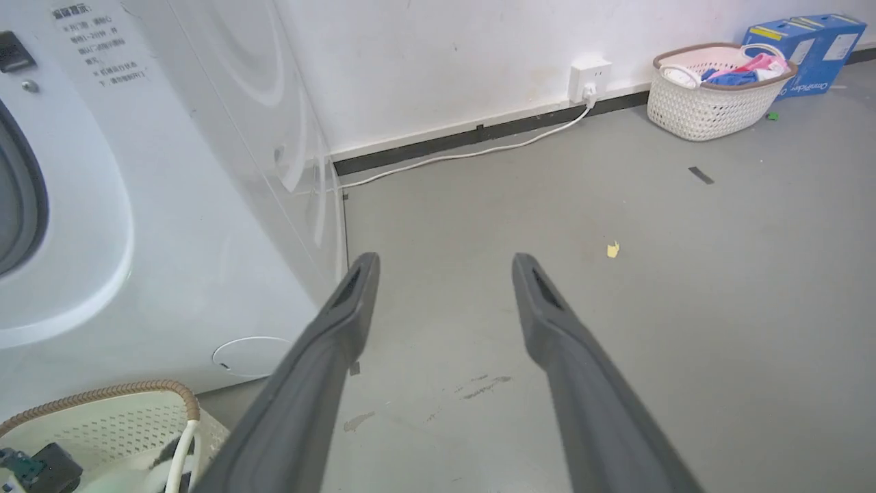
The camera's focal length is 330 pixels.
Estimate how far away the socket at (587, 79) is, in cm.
88.3
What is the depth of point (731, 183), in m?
0.70
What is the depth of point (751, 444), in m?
0.40
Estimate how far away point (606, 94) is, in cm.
89.6
